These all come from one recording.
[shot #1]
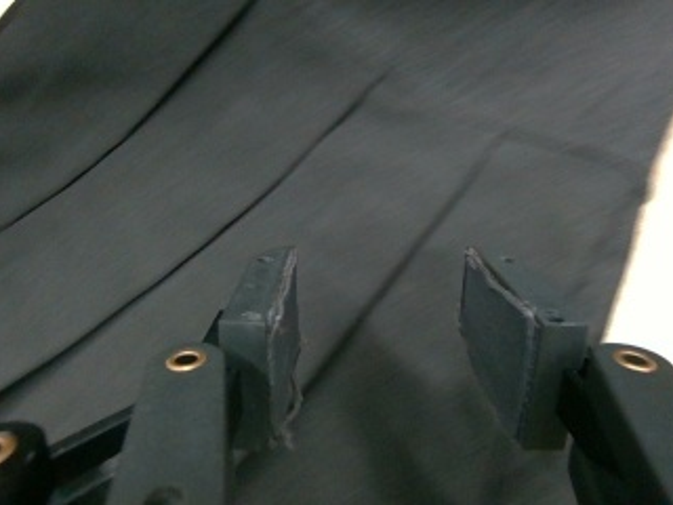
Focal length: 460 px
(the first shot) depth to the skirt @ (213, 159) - 210 mm.
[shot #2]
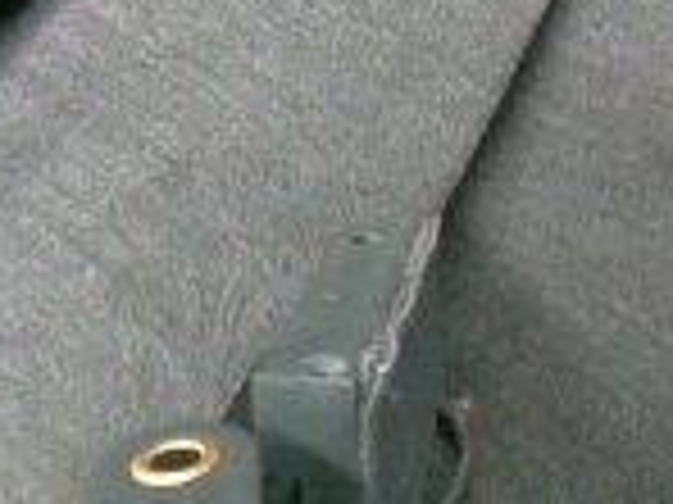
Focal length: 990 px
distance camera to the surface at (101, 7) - 150 mm.
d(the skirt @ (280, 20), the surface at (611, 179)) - 52 mm.
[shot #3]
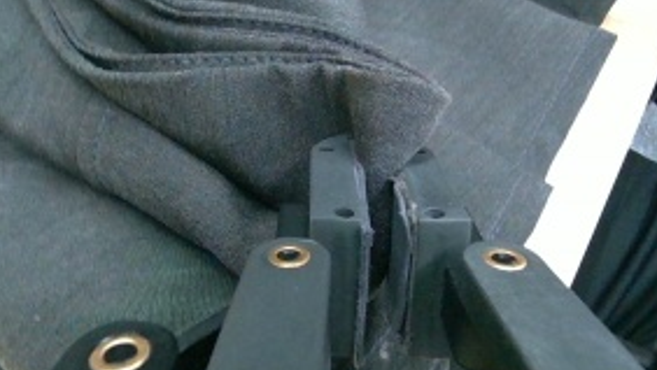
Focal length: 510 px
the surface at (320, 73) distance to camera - 106 mm.
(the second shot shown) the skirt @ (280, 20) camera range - 134 mm.
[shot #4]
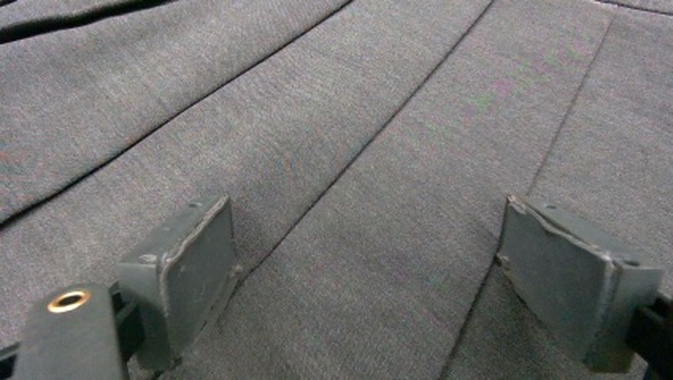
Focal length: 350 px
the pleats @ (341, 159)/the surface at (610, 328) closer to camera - The surface at (610, 328).
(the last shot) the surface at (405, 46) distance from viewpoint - 149 mm.
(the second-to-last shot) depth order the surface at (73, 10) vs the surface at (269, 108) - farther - The surface at (73, 10).
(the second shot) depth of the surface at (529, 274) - 102 mm.
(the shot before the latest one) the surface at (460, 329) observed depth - 74 mm.
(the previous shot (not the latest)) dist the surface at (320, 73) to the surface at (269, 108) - 14 mm.
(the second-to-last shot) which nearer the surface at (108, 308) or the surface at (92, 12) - The surface at (108, 308).
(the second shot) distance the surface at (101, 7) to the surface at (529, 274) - 80 mm.
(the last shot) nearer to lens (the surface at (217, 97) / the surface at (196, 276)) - The surface at (196, 276).
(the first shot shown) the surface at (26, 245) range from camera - 198 mm.
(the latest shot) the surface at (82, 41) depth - 140 mm.
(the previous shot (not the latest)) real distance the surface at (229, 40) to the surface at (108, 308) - 62 mm.
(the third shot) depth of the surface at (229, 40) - 113 mm.
